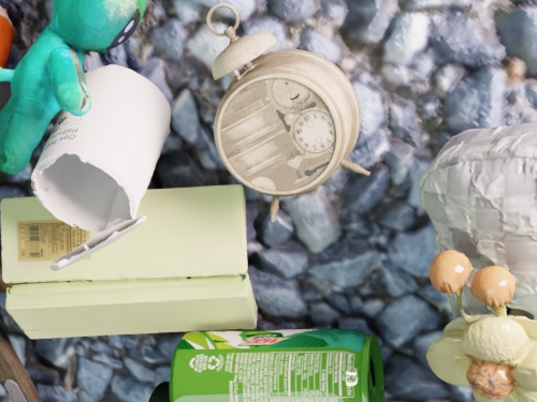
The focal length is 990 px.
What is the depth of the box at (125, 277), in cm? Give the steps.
Edges: (1, 266), (248, 253)
Real size: about 18.5 cm
Size in pixels = sqrt((248 - 1)^2 + (266 - 253)^2) = 247 px
Depth = focal length * real size / size in pixels = 990 * 18.5 / 247 = 74.1 cm
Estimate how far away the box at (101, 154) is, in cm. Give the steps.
Edges: (115, 65), (59, 269)
Real size: about 14.6 cm
Size in pixels = sqrt((115 - 59)^2 + (269 - 65)^2) = 212 px
Depth = focal length * real size / size in pixels = 990 * 14.6 / 212 = 68.2 cm
